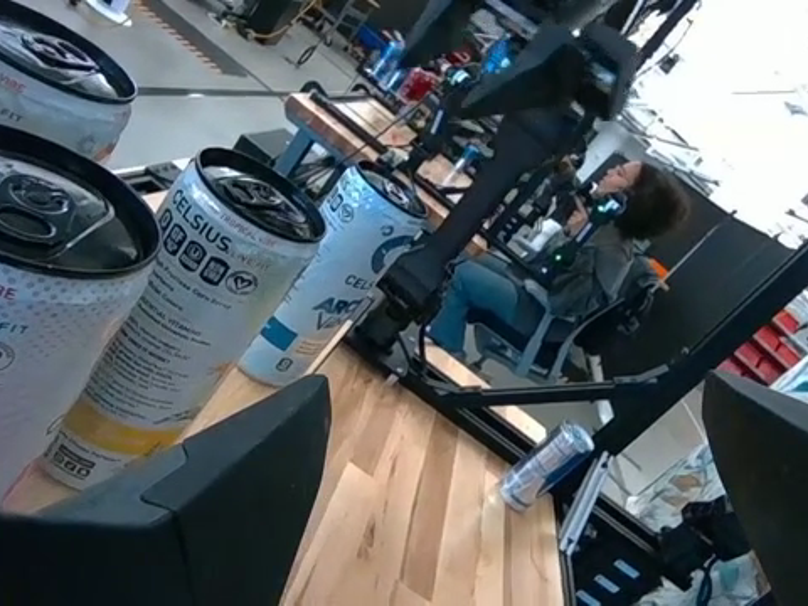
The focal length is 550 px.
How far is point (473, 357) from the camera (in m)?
2.67
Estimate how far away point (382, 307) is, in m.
0.75
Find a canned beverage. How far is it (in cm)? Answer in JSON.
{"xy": [41, 228], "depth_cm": 11.9}
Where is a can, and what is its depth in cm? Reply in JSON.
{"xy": [243, 224], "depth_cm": 18.5}
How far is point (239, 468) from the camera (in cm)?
7.1
